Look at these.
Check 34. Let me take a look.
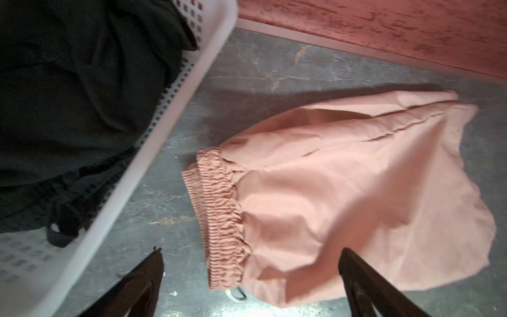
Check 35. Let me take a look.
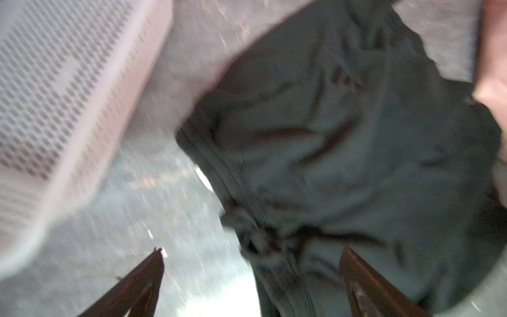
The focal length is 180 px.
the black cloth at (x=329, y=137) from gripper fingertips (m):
0.219
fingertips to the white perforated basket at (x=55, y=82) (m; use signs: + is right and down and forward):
[-0.263, -0.065, 0.200]
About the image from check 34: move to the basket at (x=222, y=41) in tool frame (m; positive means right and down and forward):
[-0.028, -0.105, 0.154]
